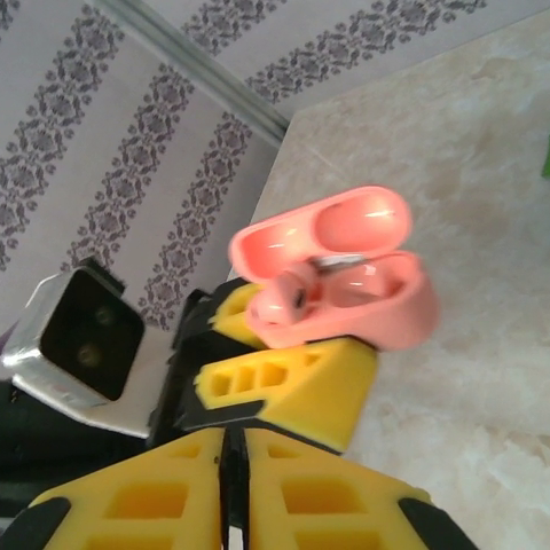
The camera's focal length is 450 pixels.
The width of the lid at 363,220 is 0.018 m.
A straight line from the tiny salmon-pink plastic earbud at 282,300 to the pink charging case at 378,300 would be 0.029 m long.
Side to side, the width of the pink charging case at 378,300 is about 0.057 m.
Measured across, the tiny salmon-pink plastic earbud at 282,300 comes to 0.013 m.
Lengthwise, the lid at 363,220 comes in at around 0.059 m.
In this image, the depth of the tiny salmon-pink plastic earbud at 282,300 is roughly 0.134 m.
